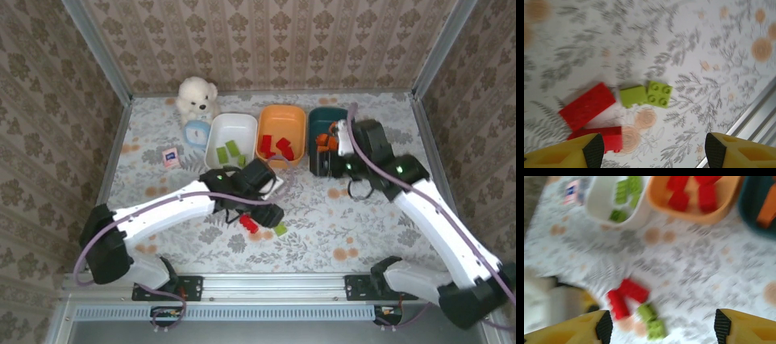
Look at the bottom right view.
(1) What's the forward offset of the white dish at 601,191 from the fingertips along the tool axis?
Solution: About 404 mm along the axis.
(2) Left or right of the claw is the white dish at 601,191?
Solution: Left, as far as I can tell.
